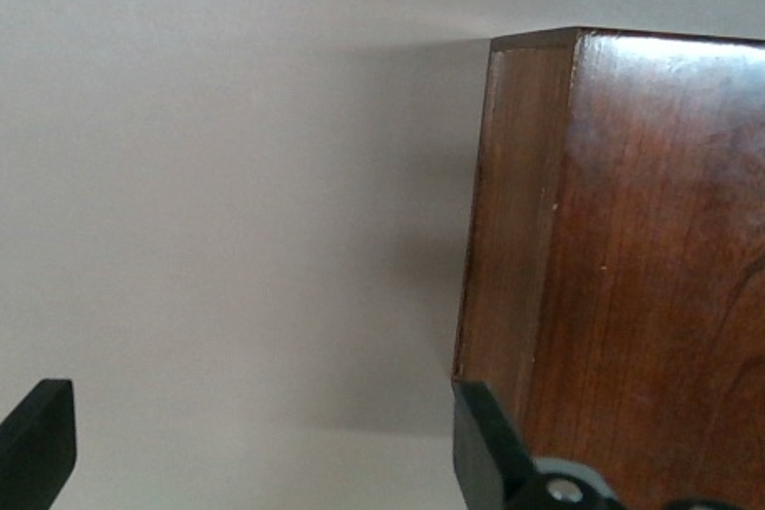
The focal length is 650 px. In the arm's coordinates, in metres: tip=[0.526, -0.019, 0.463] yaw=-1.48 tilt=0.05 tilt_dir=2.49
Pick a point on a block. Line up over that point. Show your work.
Block: at (645, 318)
Where the gripper would land: (310, 174)
Error right in the image ≈ 0.225 m
Error up in the image ≈ -0.072 m
Image right, in the arm's axes = (cos(yaw), sin(yaw)) = (cos(-1.48), sin(-1.48)) = (0.091, -0.996)
Image up, in the arm's axes = (-sin(yaw), cos(yaw)) = (0.996, 0.091)
Move = error right × image right + error up × image up = 0.225 × (0.091, -0.996) + (-0.072) × (0.996, 0.091) = (-0.051, -0.231) m
Goal = tip + move = (0.526, -0.019) + (-0.051, -0.231) = (0.475, -0.250) m
Distance to move = √((-0.051)² + (-0.231)²) = 0.237 m
Lined up before moving (within 0.02 m)? 0.237 ≥ 0.02, so no
